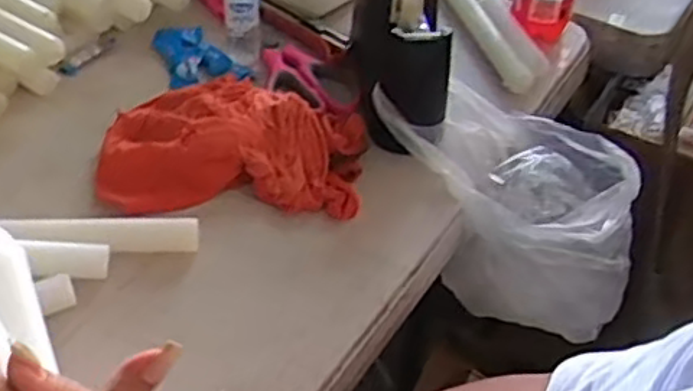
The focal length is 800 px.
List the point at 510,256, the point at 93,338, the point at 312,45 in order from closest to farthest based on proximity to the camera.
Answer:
the point at 93,338
the point at 510,256
the point at 312,45

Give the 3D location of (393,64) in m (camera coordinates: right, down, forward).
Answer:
(0.041, -0.114, 0.694)

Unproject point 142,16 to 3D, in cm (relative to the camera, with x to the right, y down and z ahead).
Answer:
(-18.0, -15.7, 69.7)

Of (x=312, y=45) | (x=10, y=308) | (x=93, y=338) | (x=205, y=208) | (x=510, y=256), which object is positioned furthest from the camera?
(x=312, y=45)

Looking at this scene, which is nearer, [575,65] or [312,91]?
[312,91]

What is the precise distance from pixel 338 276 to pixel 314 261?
0.021 metres

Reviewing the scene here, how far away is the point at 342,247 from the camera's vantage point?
0.568 metres

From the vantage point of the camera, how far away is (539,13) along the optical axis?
0.756 meters

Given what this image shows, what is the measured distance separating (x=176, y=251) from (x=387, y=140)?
191mm

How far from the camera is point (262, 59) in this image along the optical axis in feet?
2.327

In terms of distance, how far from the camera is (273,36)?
2.452 ft

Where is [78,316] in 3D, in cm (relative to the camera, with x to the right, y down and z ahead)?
(-17.0, 7.7, 50.4)

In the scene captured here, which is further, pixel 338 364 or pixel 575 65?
pixel 575 65

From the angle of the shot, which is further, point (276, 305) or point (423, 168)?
point (423, 168)

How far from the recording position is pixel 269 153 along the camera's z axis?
1.948 ft

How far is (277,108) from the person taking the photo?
615mm

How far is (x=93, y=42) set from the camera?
2.327ft

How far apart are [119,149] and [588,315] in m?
0.396

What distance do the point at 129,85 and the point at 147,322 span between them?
0.247m

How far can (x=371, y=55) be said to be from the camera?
69.5 cm

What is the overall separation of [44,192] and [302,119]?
0.195m

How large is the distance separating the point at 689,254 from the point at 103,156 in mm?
703

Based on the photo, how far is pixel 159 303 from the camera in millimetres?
521
